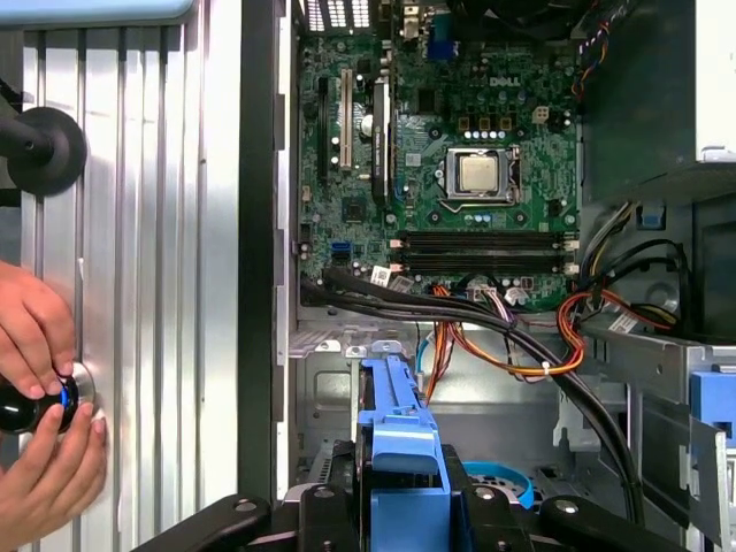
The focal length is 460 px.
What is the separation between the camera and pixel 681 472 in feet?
0.82

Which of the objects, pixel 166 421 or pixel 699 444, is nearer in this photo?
pixel 699 444

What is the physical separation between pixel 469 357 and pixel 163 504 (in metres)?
0.32

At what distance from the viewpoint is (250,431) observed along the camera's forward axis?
24.7 centimetres

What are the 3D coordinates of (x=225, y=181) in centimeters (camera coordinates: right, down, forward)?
(-13.4, -9.5, 42.7)

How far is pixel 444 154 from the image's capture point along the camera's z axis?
1.313ft

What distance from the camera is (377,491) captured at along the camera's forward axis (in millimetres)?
114

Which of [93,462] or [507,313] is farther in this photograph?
[93,462]

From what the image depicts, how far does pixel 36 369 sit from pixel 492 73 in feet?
1.54

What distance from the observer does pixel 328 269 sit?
354 mm

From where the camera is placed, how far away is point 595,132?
38.3 centimetres

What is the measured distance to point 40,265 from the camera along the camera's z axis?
432mm

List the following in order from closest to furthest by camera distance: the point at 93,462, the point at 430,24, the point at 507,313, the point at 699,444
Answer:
the point at 699,444 → the point at 507,313 → the point at 430,24 → the point at 93,462

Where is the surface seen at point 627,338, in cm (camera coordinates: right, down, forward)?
(17.6, 3.9, 30.7)

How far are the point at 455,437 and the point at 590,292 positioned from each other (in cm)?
17.4

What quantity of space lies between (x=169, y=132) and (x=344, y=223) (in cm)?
19.2

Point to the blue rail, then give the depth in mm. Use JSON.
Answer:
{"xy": [396, 449], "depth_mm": 115}

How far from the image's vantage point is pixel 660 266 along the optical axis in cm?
40.4
